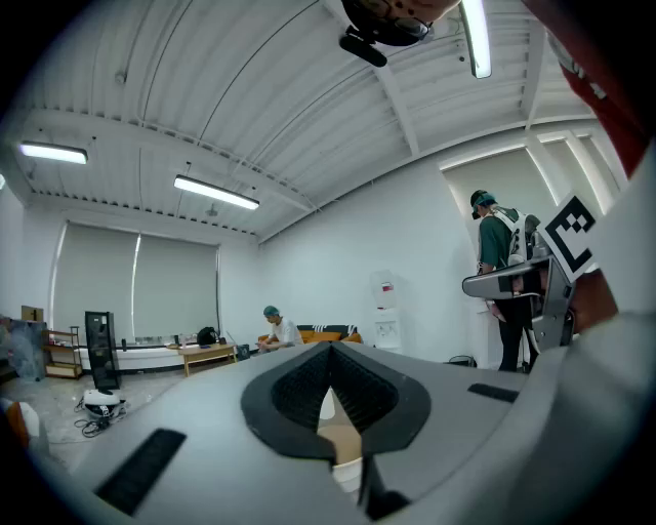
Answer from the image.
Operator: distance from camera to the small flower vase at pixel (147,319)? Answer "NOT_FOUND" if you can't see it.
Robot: NOT_FOUND
